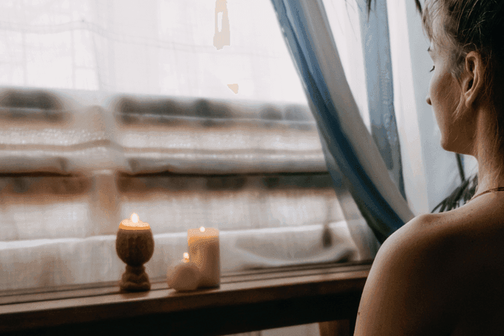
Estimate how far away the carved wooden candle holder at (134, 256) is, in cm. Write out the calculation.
Endpoints: (135, 213), (135, 292)
Physical size ≈ 17.9 cm
Apparent size = 292 − 213 = 79 px
Focal length ≈ 710 px
Depth = focal length × physical size / apparent size = 710 × 17.9 / 79 = 160.9 cm
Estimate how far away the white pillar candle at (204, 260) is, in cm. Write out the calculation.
Endpoints: (202, 227), (206, 287)
Physical size ≈ 14.3 cm
Apparent size = √((206 − 202)² + (287 − 227)²) = 60 px
Depth = focal length × physical size / apparent size = 710 × 14.3 / 60 = 169.2 cm
